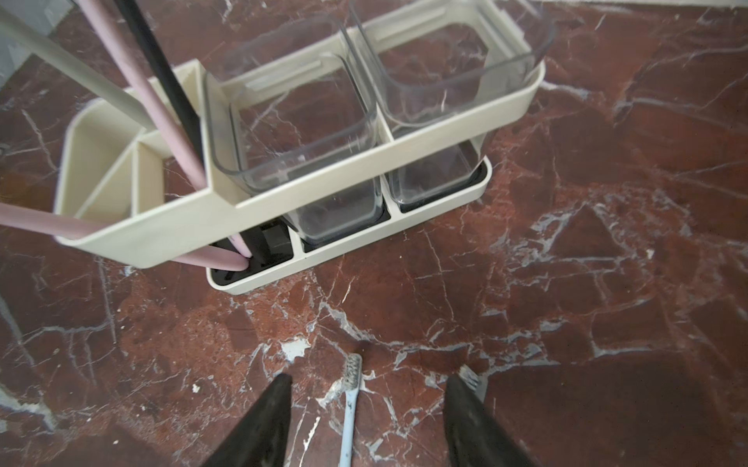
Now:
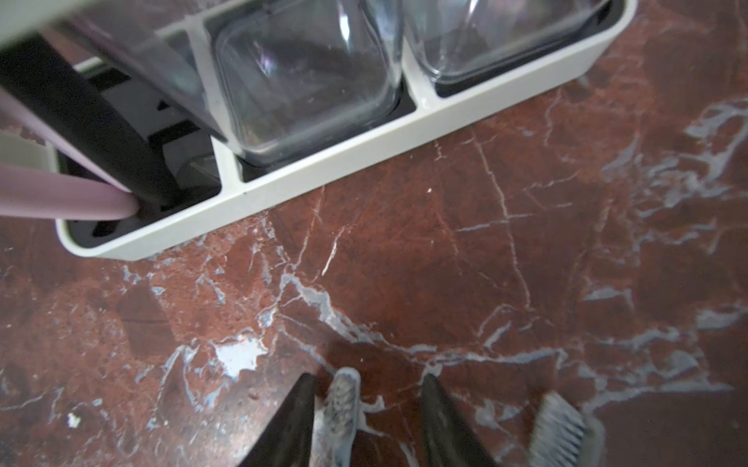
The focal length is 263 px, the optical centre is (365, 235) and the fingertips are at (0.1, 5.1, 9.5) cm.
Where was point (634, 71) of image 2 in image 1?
[504, 197]
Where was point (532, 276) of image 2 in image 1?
[454, 303]
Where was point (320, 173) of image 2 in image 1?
[343, 248]
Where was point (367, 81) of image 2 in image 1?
[366, 204]
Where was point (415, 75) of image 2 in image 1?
[390, 202]
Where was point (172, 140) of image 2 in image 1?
[268, 228]
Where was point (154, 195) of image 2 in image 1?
[259, 257]
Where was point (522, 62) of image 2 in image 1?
[441, 196]
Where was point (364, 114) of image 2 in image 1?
[365, 220]
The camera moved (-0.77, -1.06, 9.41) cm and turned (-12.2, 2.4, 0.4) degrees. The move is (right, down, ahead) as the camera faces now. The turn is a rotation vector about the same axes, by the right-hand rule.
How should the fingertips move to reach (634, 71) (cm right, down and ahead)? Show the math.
Match in image 1: (504, 197)
Lens distortion: small
Corrected for the turn = (504, 197) rotated by (12.2, -2.4, -0.4) degrees = (497, 138)
Shift in x = 497 - 634 = -137 px
Pixels from centre = 497 - 365 = 132 px
Depth = (focal length * move right - pixels from centre * move ahead) / shift = (263 * (-0.77) - 132 * 9.41) / (-137) = (-202.51 - 1242.12) / (-137) = -1444.63 / (-137) = 10.5 cm
Right of the camera: about 10.8 cm
Down from the camera: about -6.1 cm
Offset = (right, down, depth) - fingertips = (10.8, -6.1, 10.5) - (0.1, 5.1, 9.5) = (10.7, -11.2, 1.0) cm
Would the fingertips close on that exact spot? no
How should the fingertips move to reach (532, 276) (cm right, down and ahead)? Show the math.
Match in image 1: (454, 303)
Lens distortion: small
Corrected for the turn = (454, 303) rotated by (12.2, -2.4, -0.4) degrees = (440, 245)
Shift in x = 440 - 532 = -92 px
Pixels from centre = 440 - 365 = 75 px
Depth = (focal length * move right - pixels from centre * move ahead) / shift = (263 * (-0.77) - 75 * 9.41) / (-92) = (-202.51 - 705.75) / (-92) = -908.26 / (-92) = 9.9 cm
Right of the camera = (x - centre x) * depth / focal length = (532 - 365) * 9.9 / 263 = 6.3 cm
Down from the camera = (y - centre y) * depth / focal length = (276 - 235) * 9.9 / 263 = 1.5 cm
Offset = (right, down, depth) - fingertips = (6.3, 1.5, 9.9) - (0.1, 5.1, 9.5) = (6.2, -3.6, 0.4) cm
Would the fingertips close on that exact spot? no
